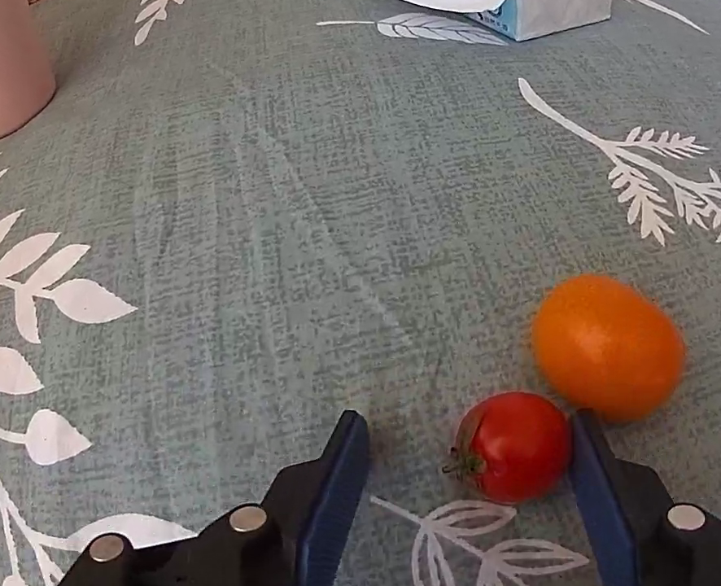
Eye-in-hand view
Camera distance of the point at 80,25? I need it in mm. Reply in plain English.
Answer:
Along the camera's viewing axis, the point at 80,25 is 323 mm out.
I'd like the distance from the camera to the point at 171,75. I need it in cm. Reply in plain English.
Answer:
From the lens, the point at 171,75 is about 25.0 cm away.
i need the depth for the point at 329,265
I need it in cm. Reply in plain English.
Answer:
The point at 329,265 lies at roughly 16.4 cm from the camera.
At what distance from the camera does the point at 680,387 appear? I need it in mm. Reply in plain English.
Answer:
The point at 680,387 has a depth from the camera of 124 mm.
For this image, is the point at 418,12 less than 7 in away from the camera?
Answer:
No.
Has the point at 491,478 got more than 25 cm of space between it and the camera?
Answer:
No.
